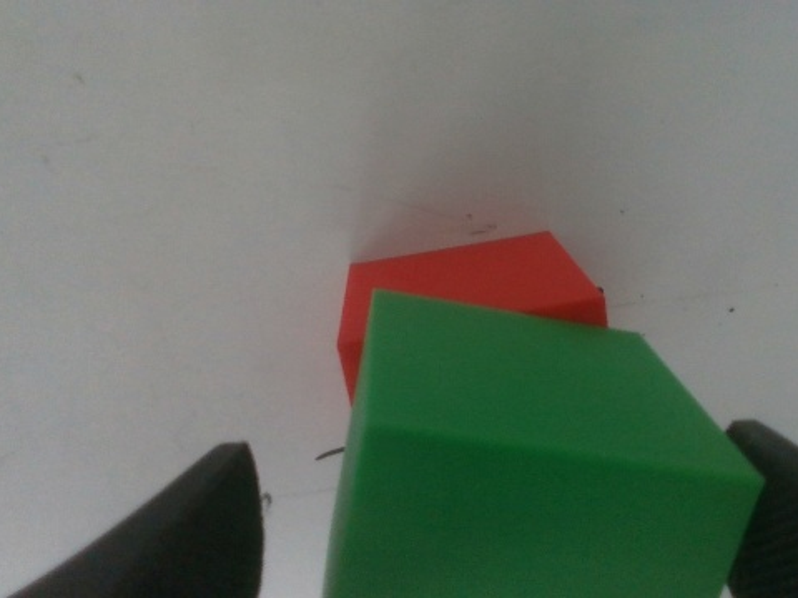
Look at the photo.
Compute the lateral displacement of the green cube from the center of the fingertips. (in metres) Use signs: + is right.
0.006
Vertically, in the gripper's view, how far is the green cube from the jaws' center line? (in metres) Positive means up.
0.016
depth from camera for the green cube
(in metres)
0.095
